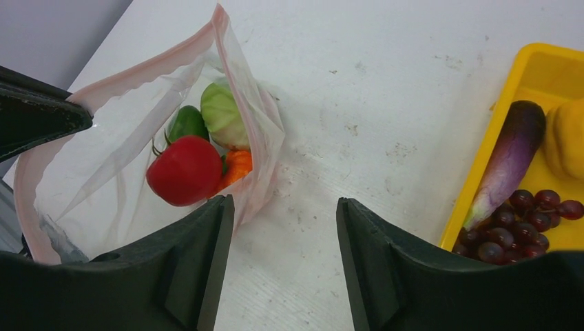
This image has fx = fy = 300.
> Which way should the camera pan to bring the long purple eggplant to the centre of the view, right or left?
right
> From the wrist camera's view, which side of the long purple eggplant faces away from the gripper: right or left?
right
